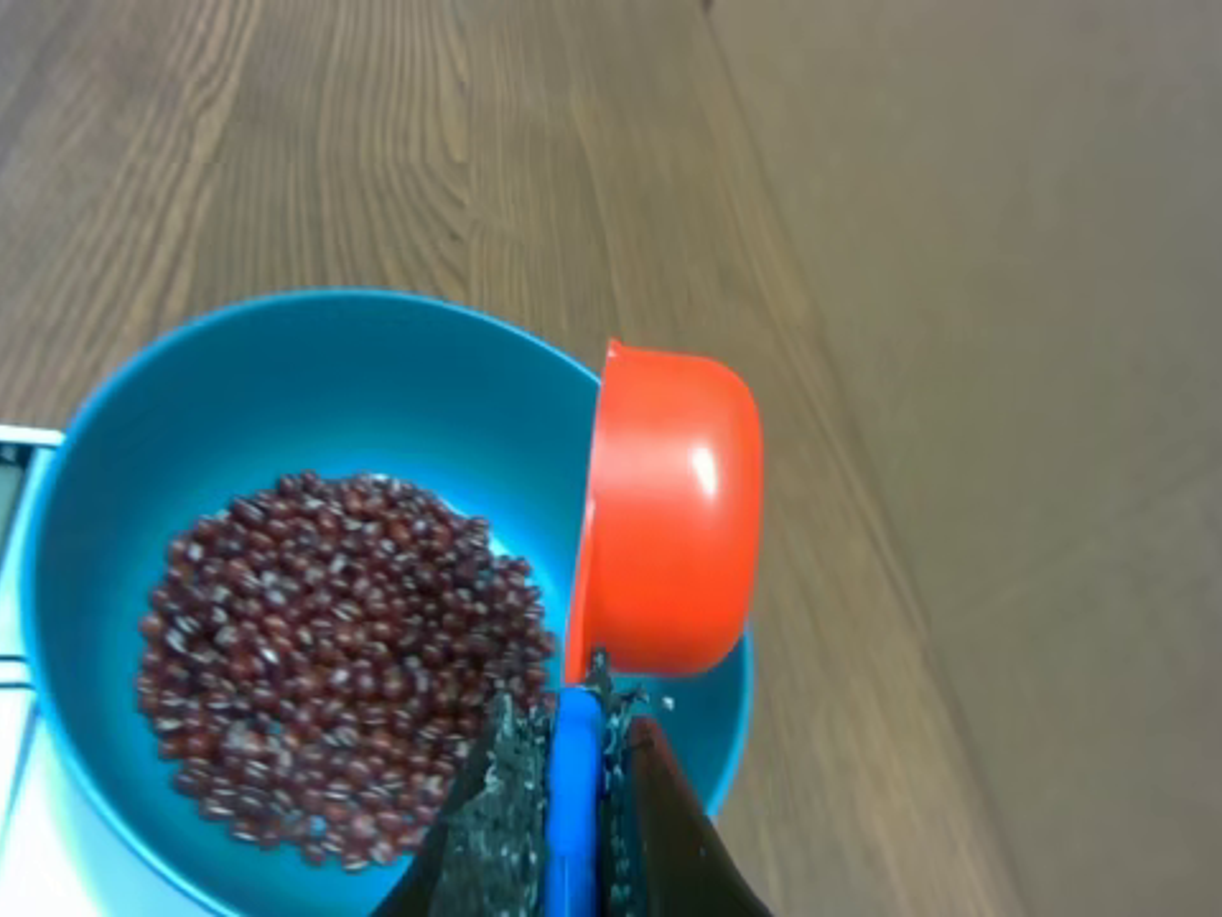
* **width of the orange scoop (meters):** 0.03
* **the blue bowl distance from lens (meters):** 0.24
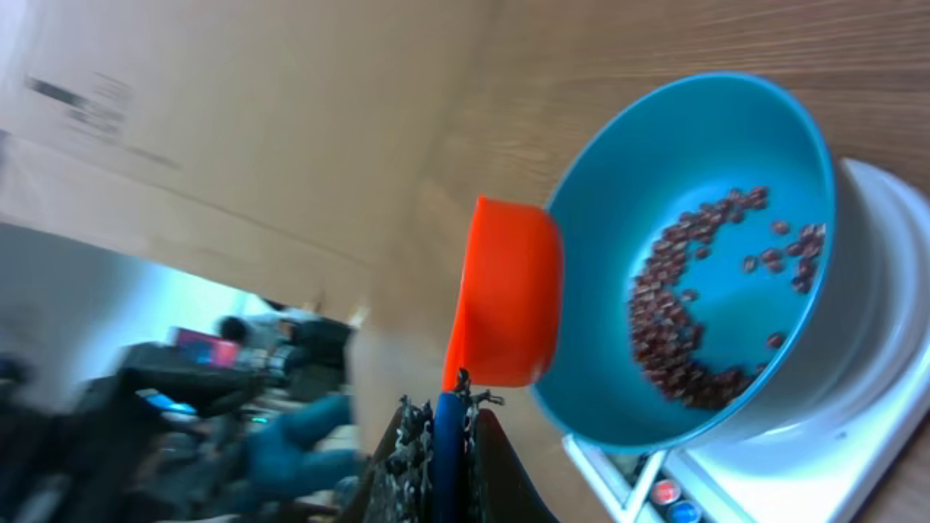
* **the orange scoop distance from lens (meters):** 0.13
